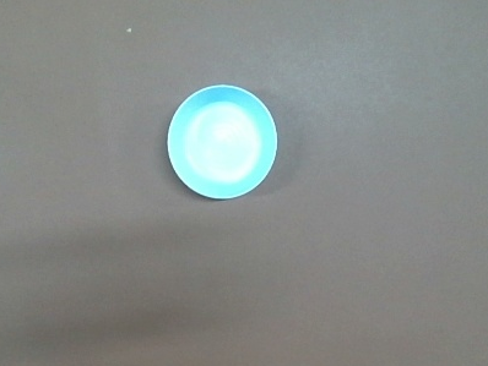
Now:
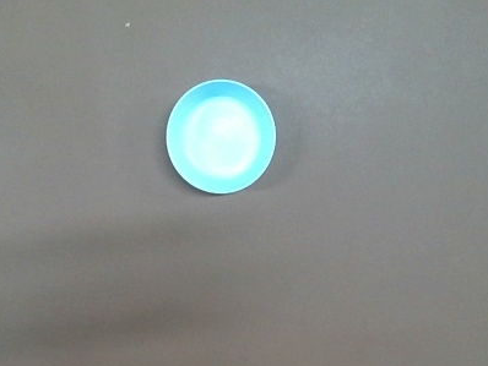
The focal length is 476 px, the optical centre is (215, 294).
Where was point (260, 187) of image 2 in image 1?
[261, 192]
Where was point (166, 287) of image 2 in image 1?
[166, 291]
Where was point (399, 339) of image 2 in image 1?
[399, 344]
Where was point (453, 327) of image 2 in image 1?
[453, 332]
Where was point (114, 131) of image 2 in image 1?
[115, 136]
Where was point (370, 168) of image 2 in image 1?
[371, 173]
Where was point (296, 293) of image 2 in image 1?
[296, 298]
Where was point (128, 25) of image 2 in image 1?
[129, 30]
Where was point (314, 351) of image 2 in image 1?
[315, 356]
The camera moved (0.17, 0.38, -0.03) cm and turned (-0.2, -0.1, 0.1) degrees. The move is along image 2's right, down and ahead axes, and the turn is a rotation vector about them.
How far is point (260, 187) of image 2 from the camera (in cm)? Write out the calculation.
In image 1: (261, 192)
Lens distortion: small
Corrected for the turn = (261, 192) rotated by (0.2, 0.1, -0.1) degrees = (262, 190)
Disparity in y = 190 - 187 = 3 px, too small to triangulate
Estimated depth ~ 57.2 cm
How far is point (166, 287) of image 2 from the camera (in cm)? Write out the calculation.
In image 1: (166, 291)
Lens distortion: small
Corrected for the turn = (166, 291) rotated by (0.2, 0.1, -0.1) degrees = (167, 289)
Disparity in y = 289 - 287 = 2 px, too small to triangulate
Estimated depth ~ 60.9 cm
